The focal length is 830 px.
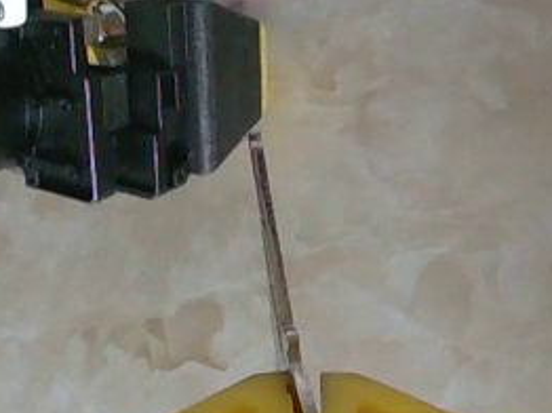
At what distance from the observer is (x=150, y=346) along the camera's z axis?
33.2 cm

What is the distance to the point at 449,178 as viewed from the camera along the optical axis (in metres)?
0.275

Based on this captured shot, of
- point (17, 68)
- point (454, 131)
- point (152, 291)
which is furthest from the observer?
point (152, 291)

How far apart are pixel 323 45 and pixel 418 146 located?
0.213 feet

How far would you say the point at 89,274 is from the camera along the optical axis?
0.365m

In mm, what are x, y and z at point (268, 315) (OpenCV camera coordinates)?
(-3, 38, 304)

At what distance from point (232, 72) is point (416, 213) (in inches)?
3.08

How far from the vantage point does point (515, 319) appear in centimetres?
25.0

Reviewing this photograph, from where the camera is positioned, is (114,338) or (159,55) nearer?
(159,55)

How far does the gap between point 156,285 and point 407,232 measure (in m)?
0.112

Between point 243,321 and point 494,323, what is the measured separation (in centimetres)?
9.6

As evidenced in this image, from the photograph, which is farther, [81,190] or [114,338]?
[114,338]

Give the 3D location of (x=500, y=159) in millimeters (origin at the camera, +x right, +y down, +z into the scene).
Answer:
(72, -15, 266)

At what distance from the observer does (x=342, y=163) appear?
303mm

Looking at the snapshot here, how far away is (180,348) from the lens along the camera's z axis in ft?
1.062

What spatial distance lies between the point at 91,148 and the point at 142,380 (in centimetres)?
11.1

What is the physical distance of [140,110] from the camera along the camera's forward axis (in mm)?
267

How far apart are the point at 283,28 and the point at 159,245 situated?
0.103m

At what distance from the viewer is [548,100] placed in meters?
0.262

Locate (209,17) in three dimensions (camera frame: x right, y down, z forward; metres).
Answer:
(-0.021, -0.061, 0.263)

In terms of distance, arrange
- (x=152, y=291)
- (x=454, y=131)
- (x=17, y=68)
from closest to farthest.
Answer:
(x=17, y=68)
(x=454, y=131)
(x=152, y=291)

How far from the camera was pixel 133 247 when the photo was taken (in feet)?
1.162
